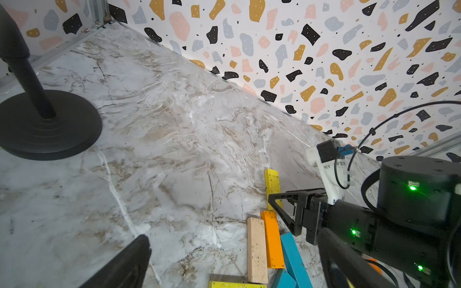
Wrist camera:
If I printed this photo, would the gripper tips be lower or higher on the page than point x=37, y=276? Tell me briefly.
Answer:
In the photo, the gripper tips appear higher than point x=37, y=276.
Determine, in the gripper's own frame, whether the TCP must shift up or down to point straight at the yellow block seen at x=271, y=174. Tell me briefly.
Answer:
Go down.
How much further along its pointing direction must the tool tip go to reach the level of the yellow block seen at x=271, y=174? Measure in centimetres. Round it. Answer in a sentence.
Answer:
Moving straight along its axis, the tool tip reaches the level of the yellow block seen at x=271, y=174 after 24 cm.
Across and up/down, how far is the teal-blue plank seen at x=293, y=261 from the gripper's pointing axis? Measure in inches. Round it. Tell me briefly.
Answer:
It's 5 in to the right and 8 in down.
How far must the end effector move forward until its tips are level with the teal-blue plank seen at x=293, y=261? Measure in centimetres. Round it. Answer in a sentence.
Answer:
Counting only the direction the gripper points, the teal-blue plank seen at x=293, y=261 is ahead of the jaw tips by 11 cm.
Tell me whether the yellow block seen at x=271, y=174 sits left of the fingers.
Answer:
nope
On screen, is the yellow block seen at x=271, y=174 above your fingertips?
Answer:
Yep.
